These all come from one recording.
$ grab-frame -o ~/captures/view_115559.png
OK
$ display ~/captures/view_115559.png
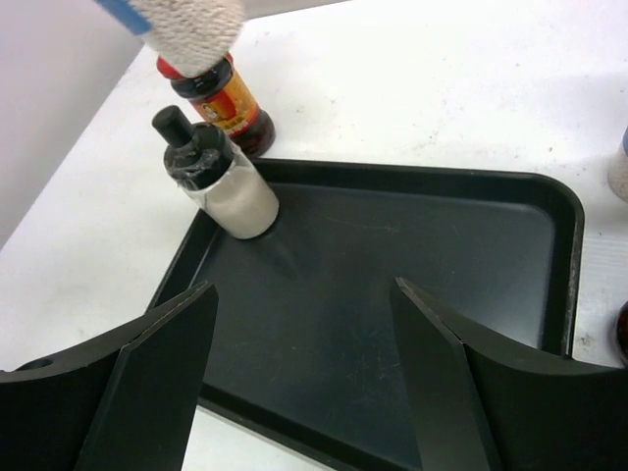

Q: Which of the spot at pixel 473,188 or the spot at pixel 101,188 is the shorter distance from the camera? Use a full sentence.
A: Of the spot at pixel 473,188 and the spot at pixel 101,188, the one in front from the camera's view is the spot at pixel 473,188.
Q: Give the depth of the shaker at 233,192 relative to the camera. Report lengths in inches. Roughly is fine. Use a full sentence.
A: The shaker at 233,192 has a depth from the camera of 13in.
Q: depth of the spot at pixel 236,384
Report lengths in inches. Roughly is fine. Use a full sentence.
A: Looking through the camera, the spot at pixel 236,384 is about 13in away.
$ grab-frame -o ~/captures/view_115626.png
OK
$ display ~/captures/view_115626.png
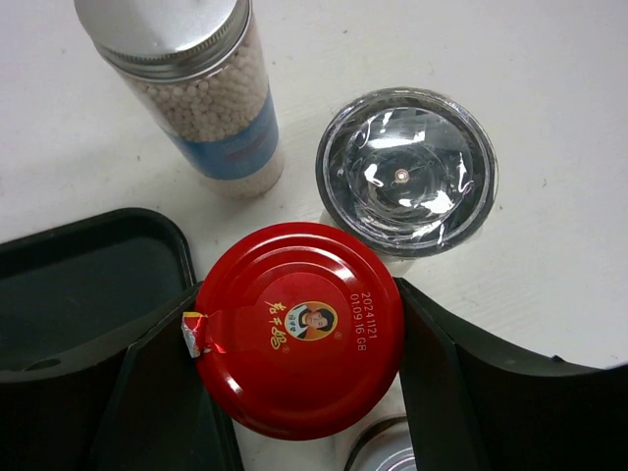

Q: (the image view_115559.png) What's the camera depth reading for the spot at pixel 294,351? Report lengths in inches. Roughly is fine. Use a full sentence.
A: The spot at pixel 294,351 has a depth from the camera of 13in.
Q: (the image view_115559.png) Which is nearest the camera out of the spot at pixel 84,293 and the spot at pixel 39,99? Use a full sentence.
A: Between the spot at pixel 84,293 and the spot at pixel 39,99, the lens is nearest to the spot at pixel 84,293.
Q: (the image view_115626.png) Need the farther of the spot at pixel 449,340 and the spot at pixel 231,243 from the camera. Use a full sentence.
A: Between the spot at pixel 449,340 and the spot at pixel 231,243, the one lying at greater depth is the spot at pixel 231,243.
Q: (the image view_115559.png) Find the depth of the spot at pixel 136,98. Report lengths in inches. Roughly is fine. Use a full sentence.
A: The spot at pixel 136,98 lies at roughly 25in from the camera.
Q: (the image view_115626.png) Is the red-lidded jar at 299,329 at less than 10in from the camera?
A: yes
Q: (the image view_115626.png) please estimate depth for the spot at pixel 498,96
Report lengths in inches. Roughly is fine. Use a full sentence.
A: The spot at pixel 498,96 lies at roughly 11in from the camera.
